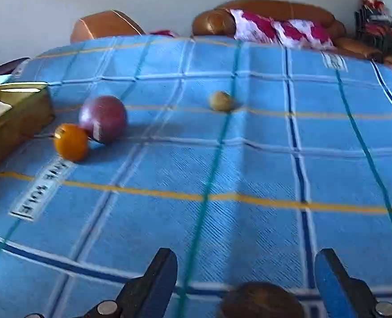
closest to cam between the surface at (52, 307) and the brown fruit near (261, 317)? Going with the brown fruit near (261, 317).
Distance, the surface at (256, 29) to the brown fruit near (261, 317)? Close to 250cm.
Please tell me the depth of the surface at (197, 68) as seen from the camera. About 40cm.
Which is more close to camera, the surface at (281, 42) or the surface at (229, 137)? Pretty sure it's the surface at (229, 137).
